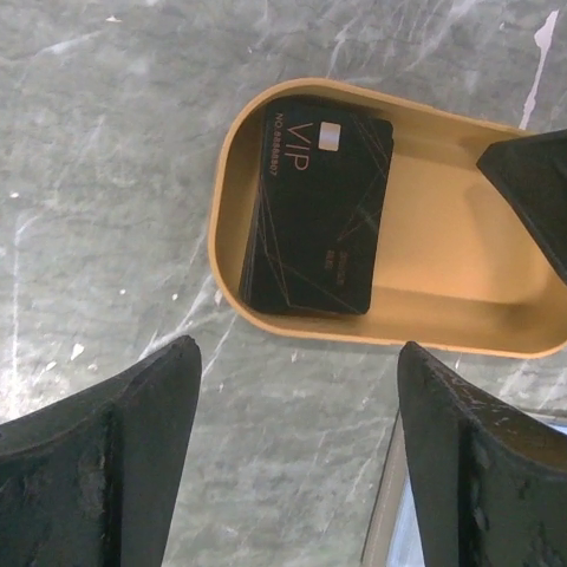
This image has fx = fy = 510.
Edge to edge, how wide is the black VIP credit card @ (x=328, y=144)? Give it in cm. Looks like 5.4 centimeters.
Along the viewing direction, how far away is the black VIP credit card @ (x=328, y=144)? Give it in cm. Depth: 21.4 centimeters.
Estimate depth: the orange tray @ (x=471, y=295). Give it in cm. That's 27.3 centimeters.
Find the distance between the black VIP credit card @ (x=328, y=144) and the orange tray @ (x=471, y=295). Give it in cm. Around 11.7 centimeters.
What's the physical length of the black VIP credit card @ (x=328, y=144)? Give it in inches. Looks like 3.4 inches.
